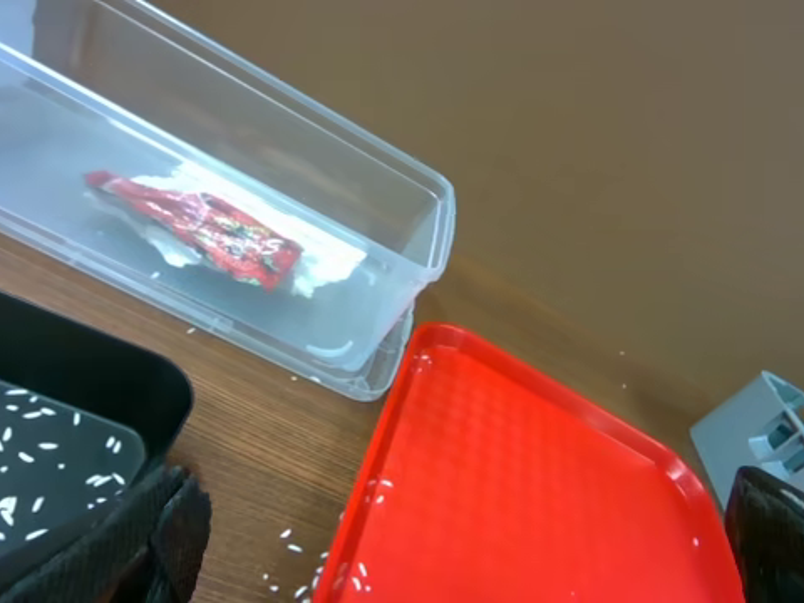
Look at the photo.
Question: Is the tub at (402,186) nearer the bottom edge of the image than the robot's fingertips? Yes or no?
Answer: No

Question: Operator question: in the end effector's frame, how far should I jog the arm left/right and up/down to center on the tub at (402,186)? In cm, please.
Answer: Left by 5.5 centimeters / down by 4.2 centimeters

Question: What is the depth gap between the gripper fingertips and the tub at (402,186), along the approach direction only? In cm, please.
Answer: About 38.5 centimeters

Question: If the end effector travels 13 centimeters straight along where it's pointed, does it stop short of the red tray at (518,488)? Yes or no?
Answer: Yes

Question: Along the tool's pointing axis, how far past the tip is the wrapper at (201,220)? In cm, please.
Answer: About 23.4 centimeters

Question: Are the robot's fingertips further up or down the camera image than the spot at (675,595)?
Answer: Up

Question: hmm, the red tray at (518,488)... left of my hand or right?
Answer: Right

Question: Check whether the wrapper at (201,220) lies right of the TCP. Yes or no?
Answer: No

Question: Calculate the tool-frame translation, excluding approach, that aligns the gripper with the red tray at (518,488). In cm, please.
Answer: Right by 3.5 centimeters / down by 20.5 centimeters

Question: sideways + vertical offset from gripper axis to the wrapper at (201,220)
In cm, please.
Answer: Left by 15.5 centimeters / down by 2.4 centimeters

